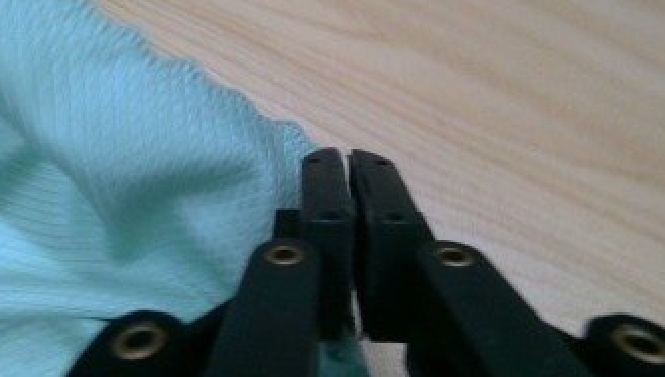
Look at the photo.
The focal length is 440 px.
spatial distance point (623,89) to point (389,210) (cm): 14.9
spatial distance point (589,97) to point (55,107) (cm): 18.0
spatial distance point (260,305) to point (138,208) (cm): 4.5
deeper of point (434,250) and point (589,97): point (589,97)
point (138,208) camera depth (cm): 9.0
estimated depth of point (260,305) (cm): 6.0
depth order point (389,210) vs point (623,89) - farther: point (623,89)
depth at point (55,107) (cm): 7.9
